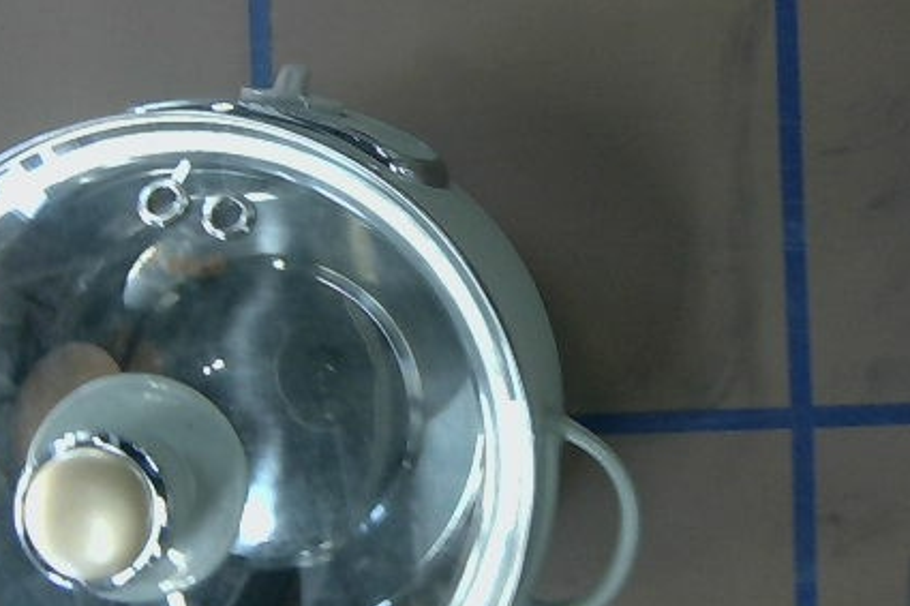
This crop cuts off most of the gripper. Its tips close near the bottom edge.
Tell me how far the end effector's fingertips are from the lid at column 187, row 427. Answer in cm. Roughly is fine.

I estimate 17 cm.

